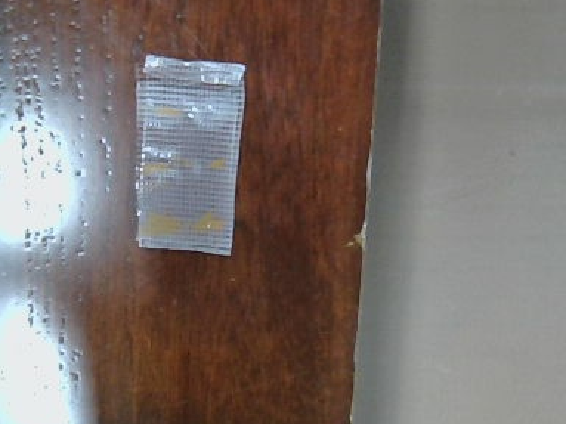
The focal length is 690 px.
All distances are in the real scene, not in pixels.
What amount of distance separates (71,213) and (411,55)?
0.848 feet

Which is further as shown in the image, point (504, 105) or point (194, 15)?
point (504, 105)

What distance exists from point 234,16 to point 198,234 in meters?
0.069

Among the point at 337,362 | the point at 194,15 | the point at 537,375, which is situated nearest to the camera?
the point at 194,15

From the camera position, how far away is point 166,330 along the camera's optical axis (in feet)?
0.763

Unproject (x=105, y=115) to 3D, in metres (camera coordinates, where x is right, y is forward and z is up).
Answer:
(-0.056, 0.216, 0.030)

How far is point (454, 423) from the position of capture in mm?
477

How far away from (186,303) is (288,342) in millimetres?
38

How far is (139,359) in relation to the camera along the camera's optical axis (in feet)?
0.767

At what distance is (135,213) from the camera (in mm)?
223

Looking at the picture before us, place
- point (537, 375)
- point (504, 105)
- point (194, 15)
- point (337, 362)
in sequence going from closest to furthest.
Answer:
1. point (194, 15)
2. point (337, 362)
3. point (504, 105)
4. point (537, 375)

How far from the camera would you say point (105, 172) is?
0.721ft

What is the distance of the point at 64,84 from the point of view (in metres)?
0.213

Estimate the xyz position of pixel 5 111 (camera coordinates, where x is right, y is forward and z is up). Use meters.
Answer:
(-0.087, 0.213, 0.032)

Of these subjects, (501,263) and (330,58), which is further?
(501,263)

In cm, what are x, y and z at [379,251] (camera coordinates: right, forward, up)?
(6.0, 44.4, -2.6)

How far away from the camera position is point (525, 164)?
17.17 inches

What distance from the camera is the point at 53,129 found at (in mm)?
216

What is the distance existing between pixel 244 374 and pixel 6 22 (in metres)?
0.138

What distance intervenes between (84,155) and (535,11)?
302 millimetres

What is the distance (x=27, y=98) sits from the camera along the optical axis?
8.38 inches

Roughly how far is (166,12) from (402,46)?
0.760ft

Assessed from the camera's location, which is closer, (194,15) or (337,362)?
(194,15)
